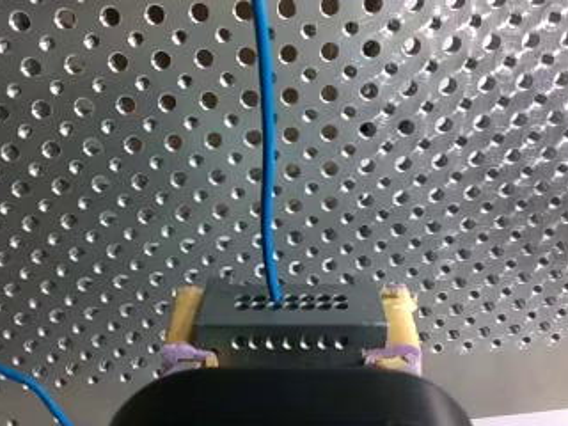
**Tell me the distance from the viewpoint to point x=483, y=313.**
13.3 in

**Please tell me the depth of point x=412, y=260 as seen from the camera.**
12.4 in

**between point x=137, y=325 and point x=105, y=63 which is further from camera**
point x=137, y=325

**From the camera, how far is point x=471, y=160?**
11.6 in

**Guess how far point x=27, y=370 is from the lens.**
12.6 in

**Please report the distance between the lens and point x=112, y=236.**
11.4 in

